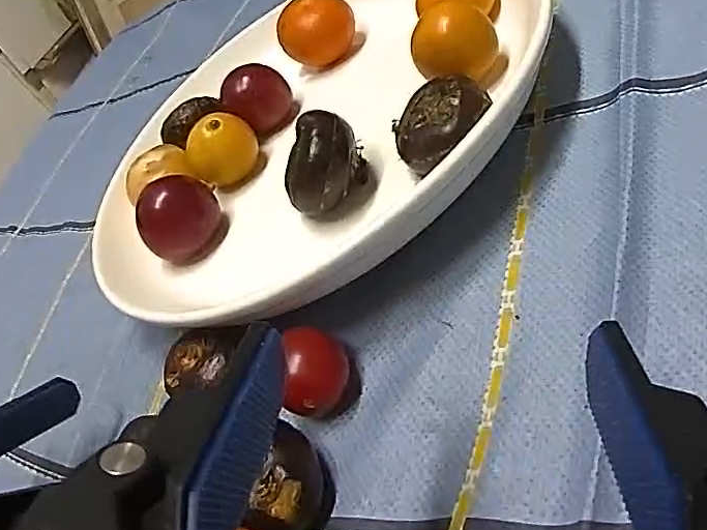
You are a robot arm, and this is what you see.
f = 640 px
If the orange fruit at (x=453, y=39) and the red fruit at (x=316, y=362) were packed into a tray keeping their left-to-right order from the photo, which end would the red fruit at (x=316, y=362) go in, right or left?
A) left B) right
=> A
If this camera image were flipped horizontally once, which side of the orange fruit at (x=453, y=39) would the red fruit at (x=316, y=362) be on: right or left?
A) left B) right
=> B
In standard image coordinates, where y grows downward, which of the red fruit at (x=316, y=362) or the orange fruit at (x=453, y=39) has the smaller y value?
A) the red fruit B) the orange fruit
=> B
